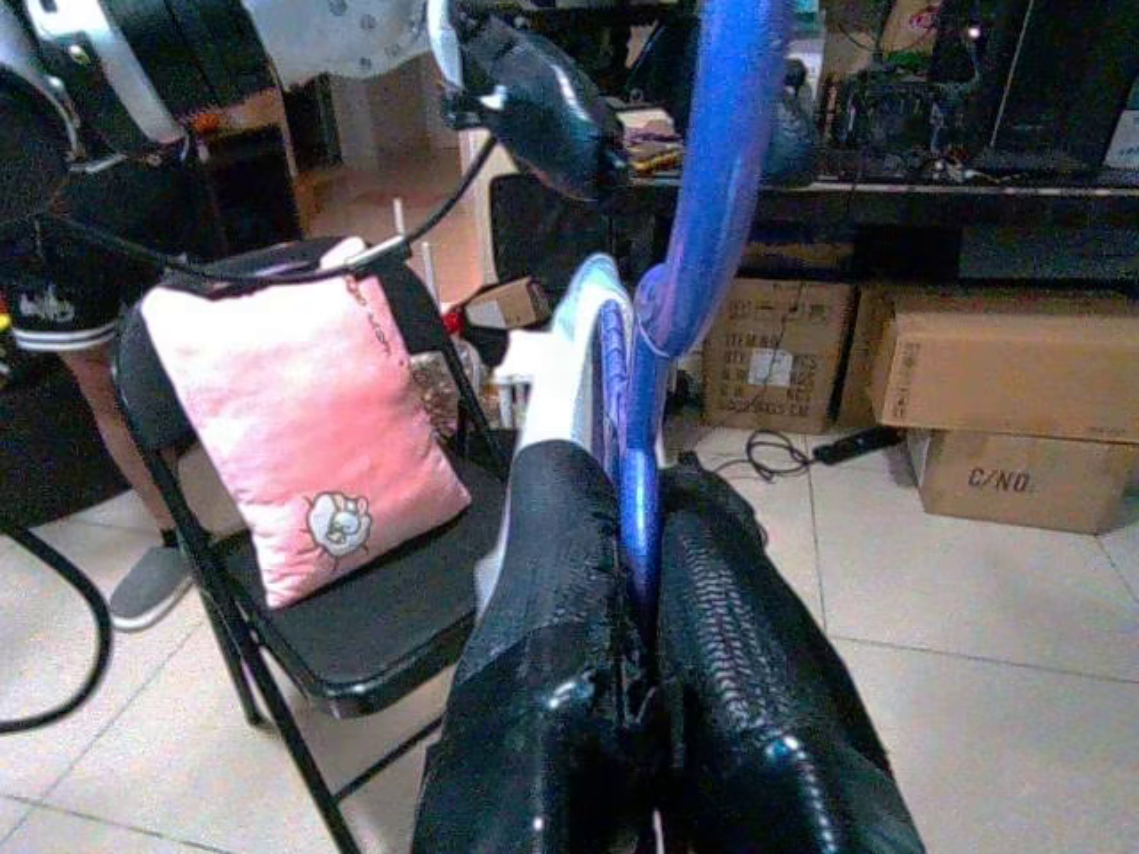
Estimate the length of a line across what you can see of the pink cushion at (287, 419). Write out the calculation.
Real size ~ 25.1 cm
Endpoints: (207, 455), (409, 366)
Apparent size = sqrt((409 - 207)**2 + (455 - 366)**2) = 221 px
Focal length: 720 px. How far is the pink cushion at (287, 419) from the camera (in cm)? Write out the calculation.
Distance from the camera = focal length * real size / apparent size = 720 * 25.1 / 221 = 81.8 cm
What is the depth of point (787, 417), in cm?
166.2
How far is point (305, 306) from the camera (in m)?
0.819
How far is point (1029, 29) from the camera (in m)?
1.036
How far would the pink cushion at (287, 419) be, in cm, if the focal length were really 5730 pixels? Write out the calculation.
Distance from the camera = focal length * real size / apparent size = 5730 * 25.1 / 221 = 650.8 cm
